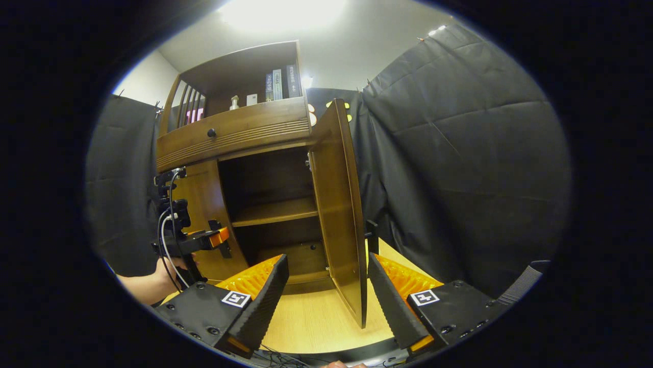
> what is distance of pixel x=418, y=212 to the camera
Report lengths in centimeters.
89.5 centimeters
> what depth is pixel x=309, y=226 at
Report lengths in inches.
35.0 inches
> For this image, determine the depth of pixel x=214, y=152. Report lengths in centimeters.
37.7 centimeters
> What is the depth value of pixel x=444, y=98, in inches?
20.3 inches
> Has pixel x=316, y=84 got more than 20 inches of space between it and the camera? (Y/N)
Y
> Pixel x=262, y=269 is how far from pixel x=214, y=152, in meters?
0.424 meters
